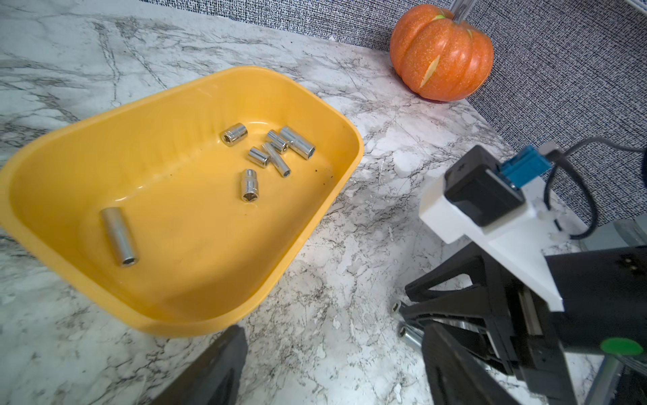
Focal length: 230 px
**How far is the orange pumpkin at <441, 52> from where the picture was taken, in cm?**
~41.2 centimetres

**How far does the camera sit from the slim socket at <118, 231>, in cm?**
~16.2 centimetres

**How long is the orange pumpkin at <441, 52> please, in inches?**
~8.0 inches

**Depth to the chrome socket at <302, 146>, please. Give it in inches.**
~10.5 inches

